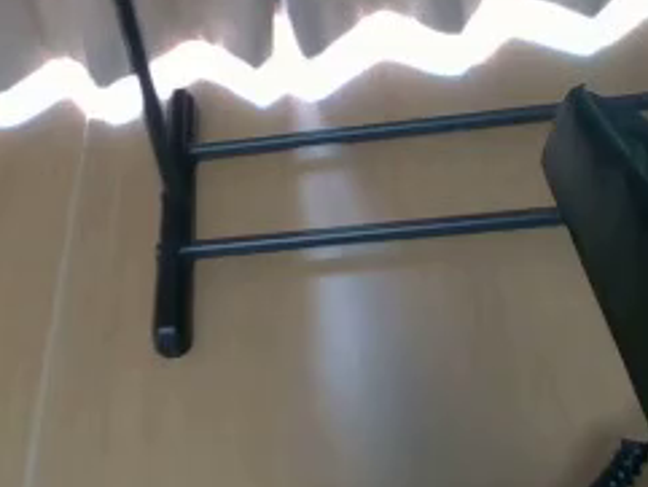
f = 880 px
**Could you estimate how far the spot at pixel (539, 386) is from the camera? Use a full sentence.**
The depth of the spot at pixel (539, 386) is 833 millimeters.

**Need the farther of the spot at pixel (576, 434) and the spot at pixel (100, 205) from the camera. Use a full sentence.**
When the spot at pixel (576, 434) and the spot at pixel (100, 205) are compared by camera distance, the farther is the spot at pixel (100, 205).

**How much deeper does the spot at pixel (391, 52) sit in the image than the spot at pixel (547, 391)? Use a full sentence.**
Subtracting the depth of the spot at pixel (547, 391) from that of the spot at pixel (391, 52) gives 298 millimeters.

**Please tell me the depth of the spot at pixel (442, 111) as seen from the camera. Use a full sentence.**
Looking through the camera, the spot at pixel (442, 111) is about 1062 millimeters away.

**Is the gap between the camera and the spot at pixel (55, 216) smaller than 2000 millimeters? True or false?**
true

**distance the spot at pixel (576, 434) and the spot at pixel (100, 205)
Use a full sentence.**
The spot at pixel (576, 434) and the spot at pixel (100, 205) sit about 546 millimeters from each other.

